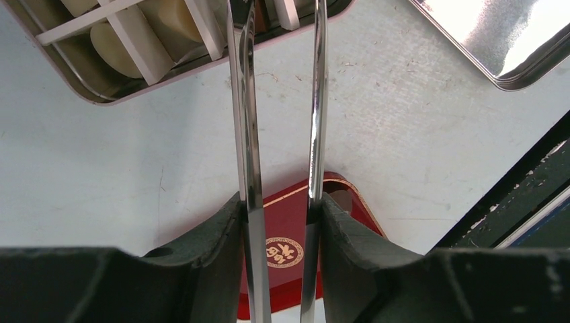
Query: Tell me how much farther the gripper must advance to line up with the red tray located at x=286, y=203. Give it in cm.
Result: 7.3
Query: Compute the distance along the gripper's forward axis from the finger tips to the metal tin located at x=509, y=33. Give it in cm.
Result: 12.0
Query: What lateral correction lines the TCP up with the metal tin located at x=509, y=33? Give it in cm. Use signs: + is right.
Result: 16.3
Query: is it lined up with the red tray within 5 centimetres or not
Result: No.
